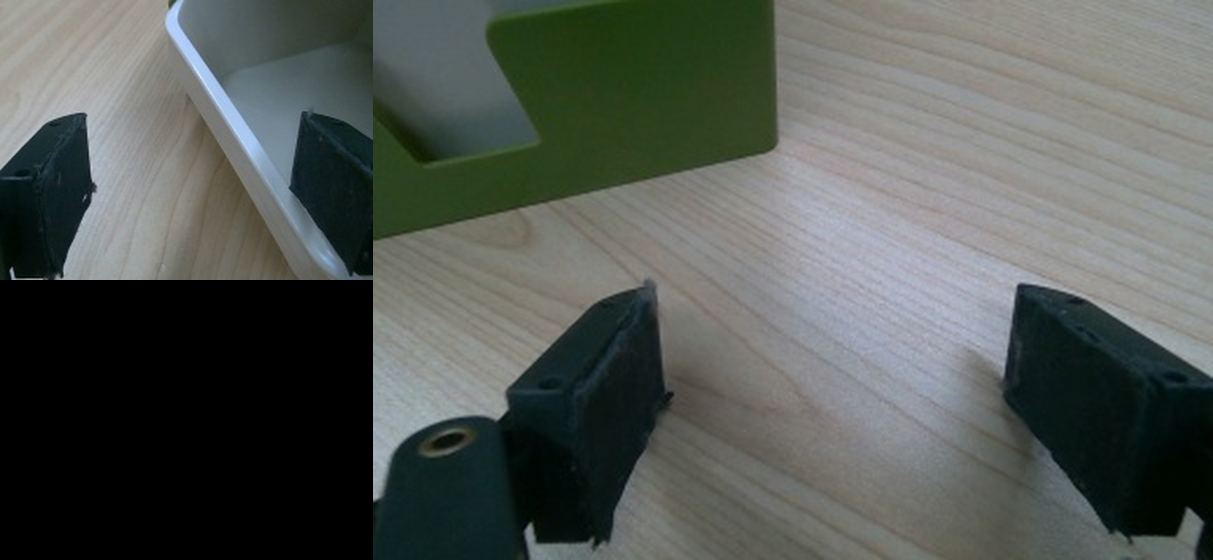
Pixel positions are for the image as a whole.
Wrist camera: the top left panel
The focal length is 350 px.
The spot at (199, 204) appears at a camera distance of 0.18 m.
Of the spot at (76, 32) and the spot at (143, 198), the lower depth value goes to the spot at (143, 198).
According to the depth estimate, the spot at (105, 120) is 0.21 m from the camera.
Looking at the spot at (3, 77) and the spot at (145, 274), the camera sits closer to the spot at (145, 274).
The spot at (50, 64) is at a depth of 0.23 m.
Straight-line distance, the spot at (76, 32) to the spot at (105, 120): 0.08 m.
